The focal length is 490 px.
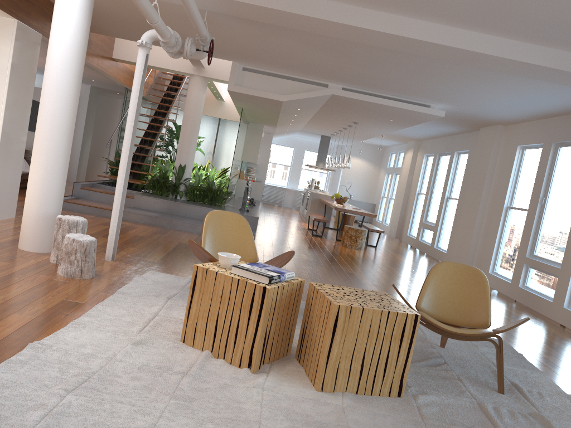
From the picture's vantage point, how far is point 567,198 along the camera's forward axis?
6578mm

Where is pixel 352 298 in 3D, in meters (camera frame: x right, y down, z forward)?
(0.41, 0.51, 2.99)

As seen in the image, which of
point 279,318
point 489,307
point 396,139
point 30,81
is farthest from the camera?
point 396,139

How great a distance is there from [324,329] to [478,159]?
731 centimetres

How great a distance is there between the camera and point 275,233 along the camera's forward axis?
31.7 feet

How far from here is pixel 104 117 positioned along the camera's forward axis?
1306 centimetres

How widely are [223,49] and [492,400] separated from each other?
5.57m

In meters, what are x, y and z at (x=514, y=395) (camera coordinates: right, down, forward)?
(1.54, 1.22, 3.33)

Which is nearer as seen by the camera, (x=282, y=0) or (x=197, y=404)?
(x=197, y=404)

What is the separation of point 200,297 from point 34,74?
14.7ft

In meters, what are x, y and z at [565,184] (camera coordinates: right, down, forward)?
(3.79, -0.40, 6.69)

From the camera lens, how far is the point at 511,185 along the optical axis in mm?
8068

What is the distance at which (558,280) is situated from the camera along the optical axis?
6327mm

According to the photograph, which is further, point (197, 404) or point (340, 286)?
point (340, 286)

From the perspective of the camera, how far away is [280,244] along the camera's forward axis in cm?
823

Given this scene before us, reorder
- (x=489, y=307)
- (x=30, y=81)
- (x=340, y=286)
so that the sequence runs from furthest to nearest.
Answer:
(x=30, y=81), (x=489, y=307), (x=340, y=286)

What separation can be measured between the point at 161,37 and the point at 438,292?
3.35 meters

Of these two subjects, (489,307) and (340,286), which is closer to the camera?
(340,286)

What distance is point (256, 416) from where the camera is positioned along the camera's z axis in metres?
2.37

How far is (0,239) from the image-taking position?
4922mm

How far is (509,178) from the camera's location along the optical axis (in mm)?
8071

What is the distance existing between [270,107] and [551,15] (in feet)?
17.6

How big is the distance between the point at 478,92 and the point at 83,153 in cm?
935
